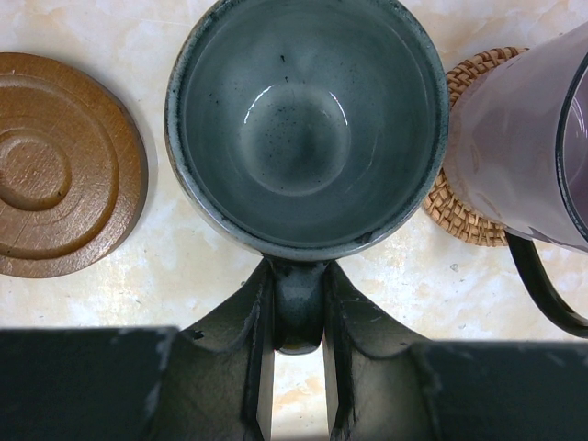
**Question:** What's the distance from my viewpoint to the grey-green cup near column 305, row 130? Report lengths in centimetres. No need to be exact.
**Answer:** Its depth is about 13 centimetres.

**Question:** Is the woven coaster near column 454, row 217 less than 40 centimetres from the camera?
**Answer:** Yes.

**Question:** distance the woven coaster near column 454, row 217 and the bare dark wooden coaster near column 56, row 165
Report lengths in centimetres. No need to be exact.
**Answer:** Somewhere around 21 centimetres.

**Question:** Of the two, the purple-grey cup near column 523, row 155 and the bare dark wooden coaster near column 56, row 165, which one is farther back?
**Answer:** The bare dark wooden coaster, I'd say.

